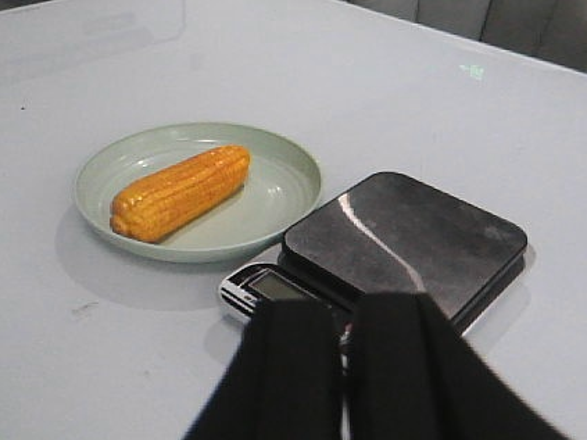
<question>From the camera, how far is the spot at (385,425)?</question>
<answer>Approx. 0.081 meters</answer>
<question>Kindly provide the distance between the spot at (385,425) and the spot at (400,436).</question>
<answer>Approx. 0.002 meters</answer>
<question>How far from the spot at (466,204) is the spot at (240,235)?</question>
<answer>Approx. 0.176 meters</answer>
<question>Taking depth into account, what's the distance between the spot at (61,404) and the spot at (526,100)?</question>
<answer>Approx. 0.610 meters</answer>
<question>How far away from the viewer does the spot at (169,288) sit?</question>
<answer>Approx. 0.491 meters</answer>
